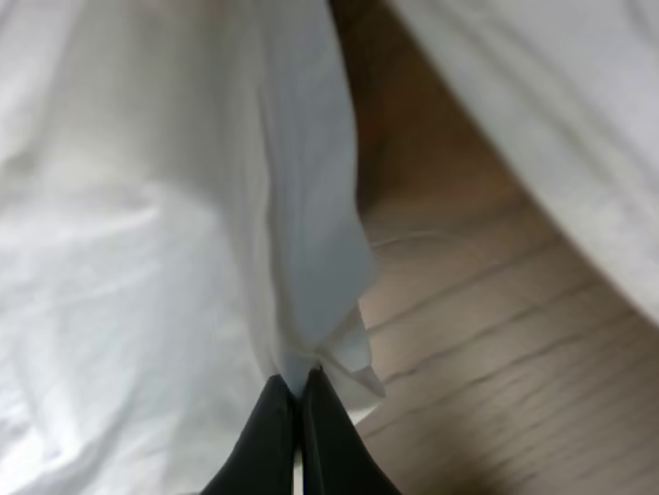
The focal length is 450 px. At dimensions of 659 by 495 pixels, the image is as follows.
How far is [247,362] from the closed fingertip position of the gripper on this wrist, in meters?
0.07

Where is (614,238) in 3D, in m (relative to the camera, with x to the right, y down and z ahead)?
(0.085, -0.003, 0.141)

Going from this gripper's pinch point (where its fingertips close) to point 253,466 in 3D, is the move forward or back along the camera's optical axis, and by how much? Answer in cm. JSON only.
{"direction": "back", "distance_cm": 3.6}

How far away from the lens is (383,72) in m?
0.13

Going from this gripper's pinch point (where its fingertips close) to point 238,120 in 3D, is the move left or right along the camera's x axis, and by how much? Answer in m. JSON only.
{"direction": "left", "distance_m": 0.021}

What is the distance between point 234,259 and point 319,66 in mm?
67

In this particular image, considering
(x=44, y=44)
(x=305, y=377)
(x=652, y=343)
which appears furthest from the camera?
(x=652, y=343)

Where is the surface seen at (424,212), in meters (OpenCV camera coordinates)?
(0.029, -0.011, 0.142)

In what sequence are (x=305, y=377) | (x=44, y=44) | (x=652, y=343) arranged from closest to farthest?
1. (x=305, y=377)
2. (x=44, y=44)
3. (x=652, y=343)

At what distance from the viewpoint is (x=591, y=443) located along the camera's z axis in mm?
161

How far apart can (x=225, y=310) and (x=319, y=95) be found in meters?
0.08

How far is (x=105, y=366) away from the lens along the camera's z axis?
165mm

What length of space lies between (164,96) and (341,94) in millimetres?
56

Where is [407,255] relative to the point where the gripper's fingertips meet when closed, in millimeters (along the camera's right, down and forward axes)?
(33, -32, 53)

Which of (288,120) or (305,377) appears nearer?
(305,377)

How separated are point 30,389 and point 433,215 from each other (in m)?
0.17

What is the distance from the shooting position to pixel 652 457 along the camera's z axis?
0.527 ft

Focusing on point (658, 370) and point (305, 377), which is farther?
point (658, 370)

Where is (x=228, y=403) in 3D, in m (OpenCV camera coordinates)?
(-0.039, 0.059, 0.167)

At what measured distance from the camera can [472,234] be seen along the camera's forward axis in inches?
5.64

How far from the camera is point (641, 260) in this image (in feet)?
0.46

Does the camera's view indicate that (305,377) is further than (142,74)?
No

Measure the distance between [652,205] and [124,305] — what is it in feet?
0.56

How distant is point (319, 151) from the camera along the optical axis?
13.6 cm

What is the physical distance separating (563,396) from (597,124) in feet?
0.29

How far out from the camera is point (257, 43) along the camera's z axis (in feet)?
0.42

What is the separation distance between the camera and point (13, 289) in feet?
0.52
